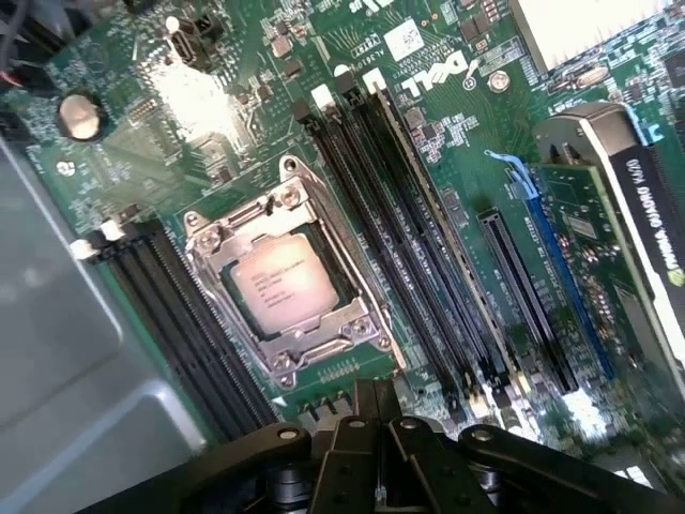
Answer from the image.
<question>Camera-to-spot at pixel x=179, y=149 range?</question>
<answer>around 19.8 cm</answer>
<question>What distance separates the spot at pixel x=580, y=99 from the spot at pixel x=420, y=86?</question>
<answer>around 6.4 cm</answer>
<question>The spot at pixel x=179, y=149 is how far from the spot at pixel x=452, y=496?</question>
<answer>around 18.3 cm</answer>
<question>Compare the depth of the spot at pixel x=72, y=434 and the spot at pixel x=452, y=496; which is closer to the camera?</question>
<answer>the spot at pixel x=452, y=496</answer>
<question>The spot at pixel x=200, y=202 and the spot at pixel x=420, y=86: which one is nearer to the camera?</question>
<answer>the spot at pixel x=420, y=86</answer>
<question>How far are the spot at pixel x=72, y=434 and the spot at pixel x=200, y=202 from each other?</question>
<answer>around 11.4 cm</answer>
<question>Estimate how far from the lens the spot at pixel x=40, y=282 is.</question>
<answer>around 19.1 cm</answer>
